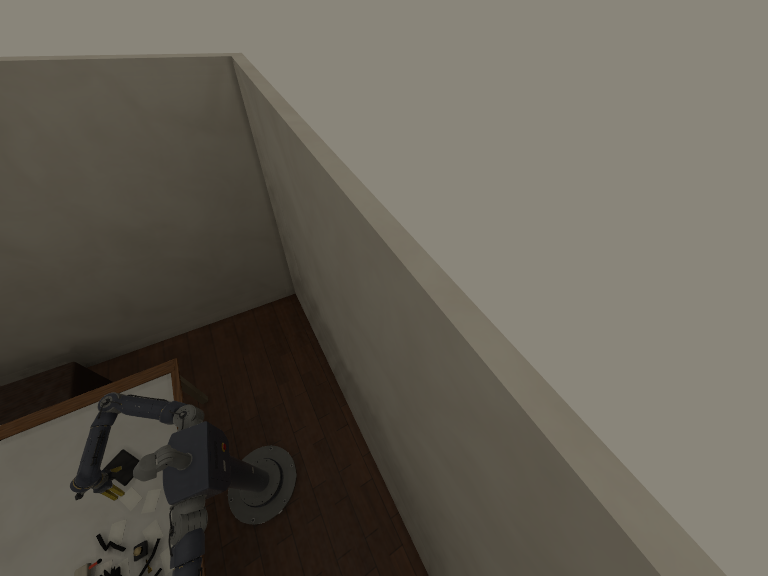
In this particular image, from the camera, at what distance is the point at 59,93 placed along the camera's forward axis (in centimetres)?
148.8

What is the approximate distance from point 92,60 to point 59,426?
2284 millimetres

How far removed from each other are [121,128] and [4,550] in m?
2.460

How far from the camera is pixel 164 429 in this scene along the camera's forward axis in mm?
1873

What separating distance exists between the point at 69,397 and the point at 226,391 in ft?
3.568

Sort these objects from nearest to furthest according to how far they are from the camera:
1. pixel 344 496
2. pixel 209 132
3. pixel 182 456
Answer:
pixel 182 456 < pixel 209 132 < pixel 344 496

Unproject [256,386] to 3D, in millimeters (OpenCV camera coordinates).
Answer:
(-1325, 1024, 2817)

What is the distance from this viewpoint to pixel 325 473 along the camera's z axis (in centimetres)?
239.8

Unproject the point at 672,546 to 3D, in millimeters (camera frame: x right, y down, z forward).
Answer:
(398, 356, 373)

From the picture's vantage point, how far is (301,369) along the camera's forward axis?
9.743ft

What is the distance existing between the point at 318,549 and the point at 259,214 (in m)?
2.839

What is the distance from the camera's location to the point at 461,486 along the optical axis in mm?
852

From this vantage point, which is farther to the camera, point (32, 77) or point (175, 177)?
point (175, 177)

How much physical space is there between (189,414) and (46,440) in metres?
1.297

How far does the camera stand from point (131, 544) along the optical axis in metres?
1.513

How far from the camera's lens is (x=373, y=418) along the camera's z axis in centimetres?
178.6

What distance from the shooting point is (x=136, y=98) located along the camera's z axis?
1.646 metres

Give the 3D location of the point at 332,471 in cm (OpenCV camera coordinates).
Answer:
(-45.8, 163.3, 241.2)

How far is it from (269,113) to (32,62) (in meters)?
1.241

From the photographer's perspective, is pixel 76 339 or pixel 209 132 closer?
pixel 209 132

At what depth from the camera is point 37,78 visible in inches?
55.83

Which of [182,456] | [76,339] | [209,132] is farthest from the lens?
[76,339]

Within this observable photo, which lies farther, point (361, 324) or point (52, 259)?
point (52, 259)
